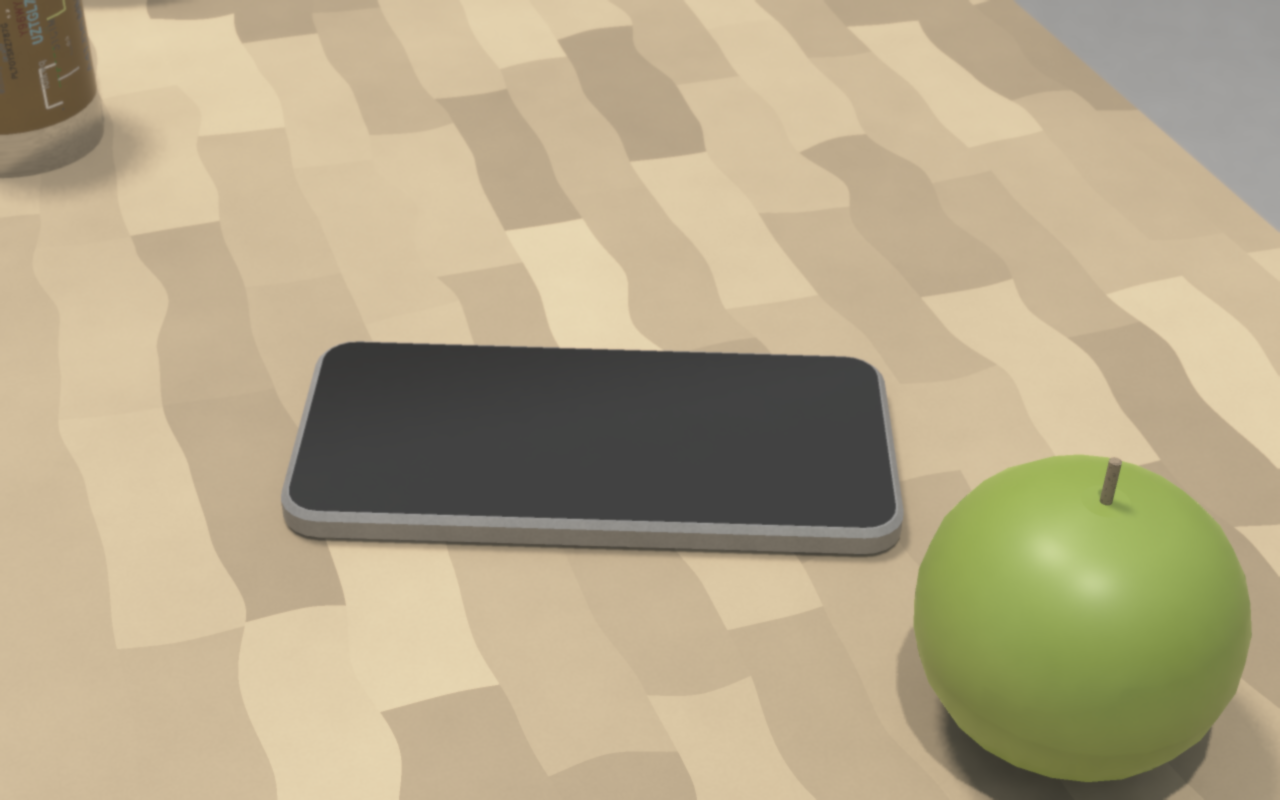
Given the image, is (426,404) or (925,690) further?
(426,404)

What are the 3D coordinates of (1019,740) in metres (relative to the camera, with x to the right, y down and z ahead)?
(0.074, 0.067, 0.358)

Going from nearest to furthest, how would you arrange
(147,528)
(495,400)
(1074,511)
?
(1074,511) → (147,528) → (495,400)

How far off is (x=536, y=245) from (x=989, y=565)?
223 millimetres

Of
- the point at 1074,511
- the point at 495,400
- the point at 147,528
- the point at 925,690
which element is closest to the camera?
the point at 1074,511

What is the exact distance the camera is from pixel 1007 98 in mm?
620

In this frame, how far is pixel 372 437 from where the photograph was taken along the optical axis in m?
0.454

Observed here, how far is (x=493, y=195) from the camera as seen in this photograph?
0.562 meters

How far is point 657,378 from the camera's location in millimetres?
476

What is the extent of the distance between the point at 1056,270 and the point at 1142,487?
7.21 inches

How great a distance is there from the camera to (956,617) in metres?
0.359

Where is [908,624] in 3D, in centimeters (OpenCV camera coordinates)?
(6.1, 5.1, 41.8)

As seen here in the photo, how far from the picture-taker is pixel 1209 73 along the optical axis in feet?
6.708

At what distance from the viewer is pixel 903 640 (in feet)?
1.359

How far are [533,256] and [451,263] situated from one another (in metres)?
0.024

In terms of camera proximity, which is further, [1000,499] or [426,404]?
[426,404]

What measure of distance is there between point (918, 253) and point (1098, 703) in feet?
0.722

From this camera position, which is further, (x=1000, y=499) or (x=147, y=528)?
(x=147, y=528)

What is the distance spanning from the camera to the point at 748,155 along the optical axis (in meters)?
0.586

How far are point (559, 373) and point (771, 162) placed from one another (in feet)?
0.461

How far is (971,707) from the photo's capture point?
0.361 m

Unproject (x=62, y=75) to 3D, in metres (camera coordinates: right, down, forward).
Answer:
(-0.175, -0.098, 0.555)

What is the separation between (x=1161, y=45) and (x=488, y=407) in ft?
5.901
